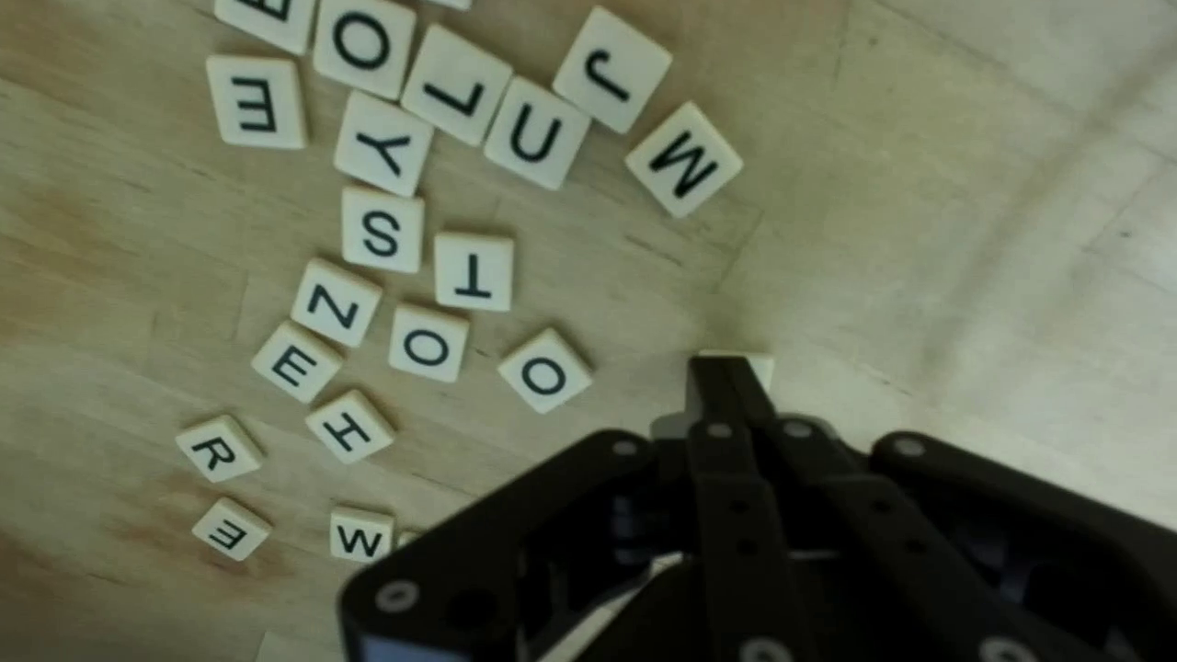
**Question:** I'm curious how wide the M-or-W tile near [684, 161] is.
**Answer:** 19 millimeters.

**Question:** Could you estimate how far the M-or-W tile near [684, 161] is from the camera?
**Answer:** 145 millimeters.

